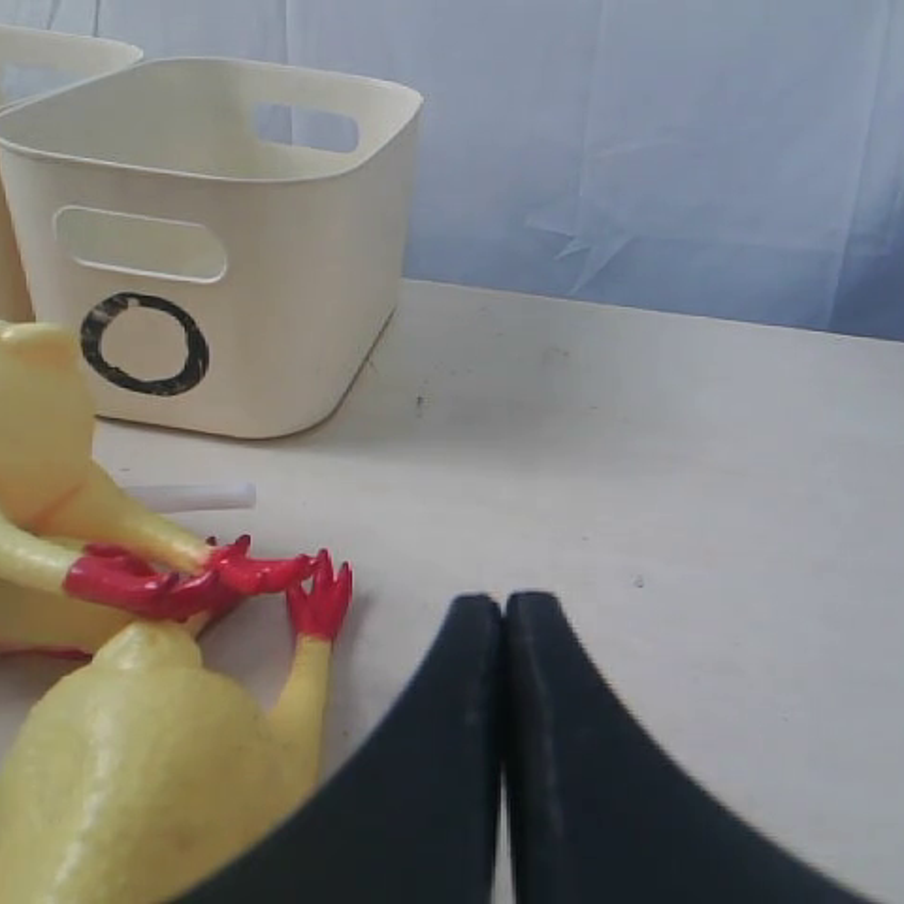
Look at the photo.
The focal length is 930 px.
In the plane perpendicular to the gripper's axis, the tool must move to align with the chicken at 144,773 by 0.087 metres to the left and 0.091 metres down.
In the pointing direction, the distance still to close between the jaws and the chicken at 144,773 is 0.084 metres.
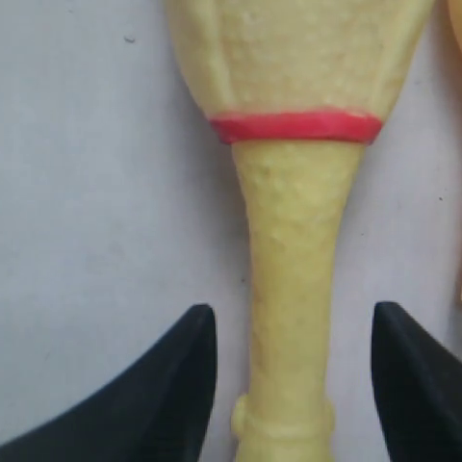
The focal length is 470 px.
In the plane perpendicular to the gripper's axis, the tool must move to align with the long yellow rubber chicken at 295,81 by 0.001 metres to the right and 0.061 metres up.
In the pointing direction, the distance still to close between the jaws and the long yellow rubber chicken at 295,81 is 0.019 metres.
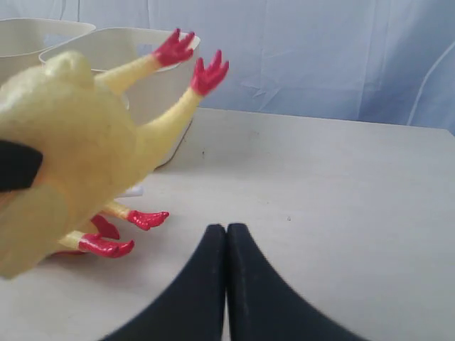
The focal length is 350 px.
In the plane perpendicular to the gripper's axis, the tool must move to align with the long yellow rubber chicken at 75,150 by 0.074 metres to the left and 0.013 metres up.
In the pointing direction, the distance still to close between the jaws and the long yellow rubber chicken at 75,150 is 0.064 metres.
